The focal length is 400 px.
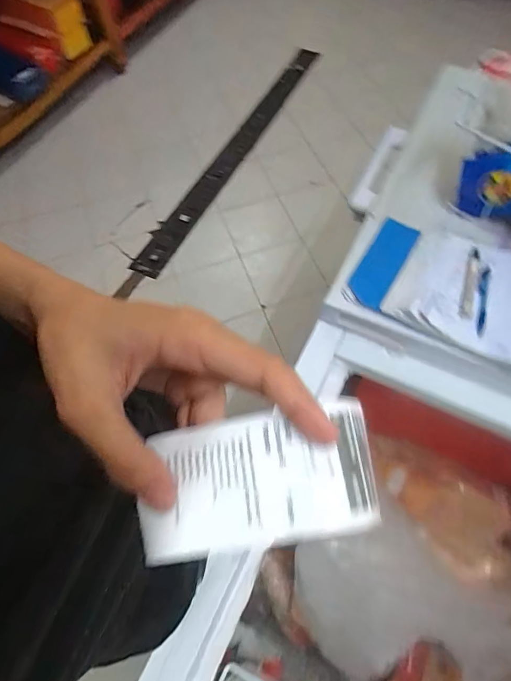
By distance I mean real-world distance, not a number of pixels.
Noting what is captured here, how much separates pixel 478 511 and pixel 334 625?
0.445 meters

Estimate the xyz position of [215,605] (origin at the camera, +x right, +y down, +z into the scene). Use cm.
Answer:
(-5.3, 35.0, 54.9)

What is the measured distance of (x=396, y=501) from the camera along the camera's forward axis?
0.970 metres

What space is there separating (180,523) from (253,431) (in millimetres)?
54

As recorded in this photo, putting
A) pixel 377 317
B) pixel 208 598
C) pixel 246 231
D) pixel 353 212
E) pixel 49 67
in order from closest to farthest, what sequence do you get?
pixel 208 598 → pixel 377 317 → pixel 353 212 → pixel 246 231 → pixel 49 67

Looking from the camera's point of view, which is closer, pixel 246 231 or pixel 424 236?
pixel 424 236

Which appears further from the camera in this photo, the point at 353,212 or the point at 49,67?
the point at 49,67

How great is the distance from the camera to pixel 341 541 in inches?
31.49

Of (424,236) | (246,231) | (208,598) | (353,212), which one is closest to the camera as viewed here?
(208,598)

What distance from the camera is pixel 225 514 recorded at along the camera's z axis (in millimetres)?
188

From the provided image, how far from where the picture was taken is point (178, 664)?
0.526 metres

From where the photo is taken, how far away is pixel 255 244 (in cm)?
186.4

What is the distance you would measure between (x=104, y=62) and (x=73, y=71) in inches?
6.98

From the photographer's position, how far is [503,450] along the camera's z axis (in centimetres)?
102.9

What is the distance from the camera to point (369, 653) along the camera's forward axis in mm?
725

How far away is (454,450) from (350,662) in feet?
1.936

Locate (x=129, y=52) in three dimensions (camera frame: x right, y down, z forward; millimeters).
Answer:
(-720, -1646, 2271)

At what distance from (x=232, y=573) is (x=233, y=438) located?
44.5cm

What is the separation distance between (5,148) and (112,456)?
2.488m

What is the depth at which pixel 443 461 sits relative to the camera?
3.280ft

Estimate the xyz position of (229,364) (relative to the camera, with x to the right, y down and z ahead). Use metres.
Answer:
(-0.012, 0.011, 0.189)

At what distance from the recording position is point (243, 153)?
2177 mm

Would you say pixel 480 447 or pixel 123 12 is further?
pixel 123 12
